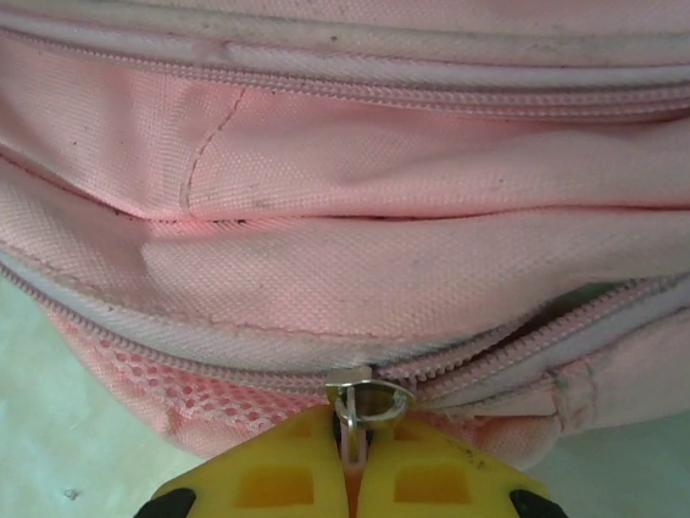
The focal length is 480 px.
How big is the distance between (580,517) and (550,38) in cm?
13.1

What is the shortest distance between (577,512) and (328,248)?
0.119 meters

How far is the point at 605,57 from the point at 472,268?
3.8 centimetres

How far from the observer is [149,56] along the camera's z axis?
0.294 ft

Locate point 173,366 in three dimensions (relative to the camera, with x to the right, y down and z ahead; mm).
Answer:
(-31, 20, 88)

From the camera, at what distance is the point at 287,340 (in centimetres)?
7.4

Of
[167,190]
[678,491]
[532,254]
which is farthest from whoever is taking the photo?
[678,491]

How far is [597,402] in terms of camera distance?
9.4 centimetres

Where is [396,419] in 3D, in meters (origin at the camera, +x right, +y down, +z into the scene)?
(0.008, 0.025, 0.075)

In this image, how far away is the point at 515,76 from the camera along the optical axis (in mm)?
73

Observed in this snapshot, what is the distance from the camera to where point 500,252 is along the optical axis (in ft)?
0.227

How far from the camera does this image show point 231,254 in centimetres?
8.0

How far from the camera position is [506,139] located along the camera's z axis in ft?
0.253

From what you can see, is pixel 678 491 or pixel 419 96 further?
pixel 678 491

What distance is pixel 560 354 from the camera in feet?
0.274

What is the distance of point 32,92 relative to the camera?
105 millimetres

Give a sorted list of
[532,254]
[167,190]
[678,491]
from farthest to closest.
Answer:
[678,491], [167,190], [532,254]

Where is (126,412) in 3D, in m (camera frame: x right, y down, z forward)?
(-0.078, 0.054, 0.170)

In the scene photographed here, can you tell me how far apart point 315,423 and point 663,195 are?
0.222 ft

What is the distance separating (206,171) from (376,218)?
0.033 metres

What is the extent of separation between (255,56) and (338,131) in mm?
19

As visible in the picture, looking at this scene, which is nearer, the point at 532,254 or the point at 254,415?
the point at 532,254
